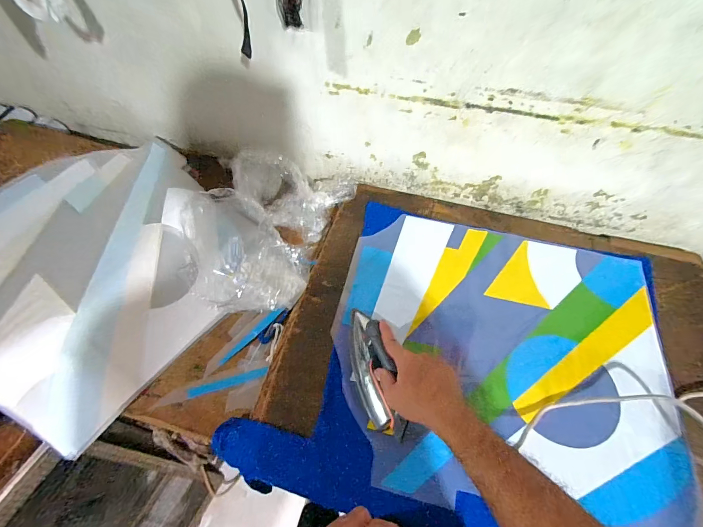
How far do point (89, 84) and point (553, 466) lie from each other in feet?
3.984

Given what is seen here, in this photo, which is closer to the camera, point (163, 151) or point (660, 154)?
point (660, 154)

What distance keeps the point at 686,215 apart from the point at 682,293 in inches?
6.19

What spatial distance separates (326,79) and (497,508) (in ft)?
2.213

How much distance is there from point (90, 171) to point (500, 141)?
2.929ft

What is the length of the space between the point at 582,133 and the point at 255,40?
59.2 cm

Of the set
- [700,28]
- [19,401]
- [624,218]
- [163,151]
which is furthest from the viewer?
[163,151]

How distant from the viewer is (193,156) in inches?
32.49

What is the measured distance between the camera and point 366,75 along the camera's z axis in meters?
0.602

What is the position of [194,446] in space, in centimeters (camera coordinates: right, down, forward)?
(-27.5, 32.1, 59.6)

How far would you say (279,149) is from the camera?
0.806 metres

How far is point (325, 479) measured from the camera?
52.1cm

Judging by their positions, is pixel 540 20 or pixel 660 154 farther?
pixel 660 154

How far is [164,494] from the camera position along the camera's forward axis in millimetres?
1128

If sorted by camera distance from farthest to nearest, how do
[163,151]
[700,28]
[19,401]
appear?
[163,151], [19,401], [700,28]

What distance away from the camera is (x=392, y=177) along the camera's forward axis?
0.792m

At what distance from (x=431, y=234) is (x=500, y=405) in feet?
1.171

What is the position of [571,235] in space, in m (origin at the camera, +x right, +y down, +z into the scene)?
(0.493, -0.062, 0.764)

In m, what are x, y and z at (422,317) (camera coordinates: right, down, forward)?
(0.134, 0.102, 0.646)

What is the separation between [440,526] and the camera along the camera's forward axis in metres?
0.485

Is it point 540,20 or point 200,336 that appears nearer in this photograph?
point 540,20

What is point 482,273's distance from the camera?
69.5 centimetres

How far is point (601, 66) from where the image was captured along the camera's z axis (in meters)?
0.496
